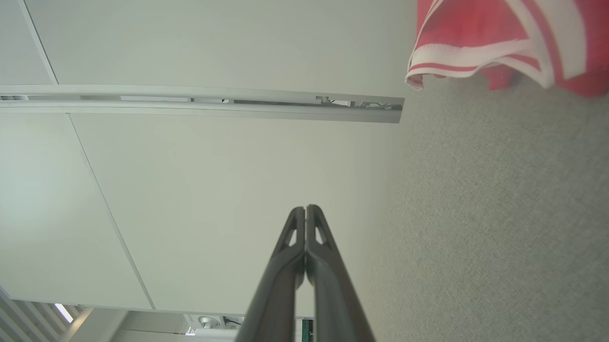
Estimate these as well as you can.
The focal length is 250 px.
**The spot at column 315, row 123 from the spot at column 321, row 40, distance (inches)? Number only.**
8.3

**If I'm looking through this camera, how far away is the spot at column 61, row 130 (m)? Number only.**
0.694

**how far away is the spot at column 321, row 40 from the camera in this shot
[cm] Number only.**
65.4

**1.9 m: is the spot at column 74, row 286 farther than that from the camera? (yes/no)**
No

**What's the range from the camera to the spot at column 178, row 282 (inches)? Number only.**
40.0

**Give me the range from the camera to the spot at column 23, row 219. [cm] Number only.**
85.0

